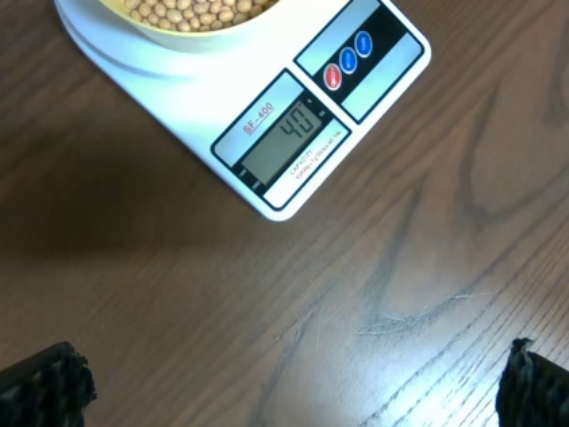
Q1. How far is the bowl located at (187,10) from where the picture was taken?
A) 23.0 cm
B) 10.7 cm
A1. A

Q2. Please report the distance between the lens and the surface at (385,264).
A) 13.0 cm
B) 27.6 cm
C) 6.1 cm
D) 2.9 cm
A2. B

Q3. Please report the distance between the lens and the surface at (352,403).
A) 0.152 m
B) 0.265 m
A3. B

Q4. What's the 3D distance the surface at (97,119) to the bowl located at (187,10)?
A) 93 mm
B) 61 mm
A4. A

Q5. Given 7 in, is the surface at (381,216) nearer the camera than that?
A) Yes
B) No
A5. B

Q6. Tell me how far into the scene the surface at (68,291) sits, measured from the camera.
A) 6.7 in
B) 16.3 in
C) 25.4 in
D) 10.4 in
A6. D

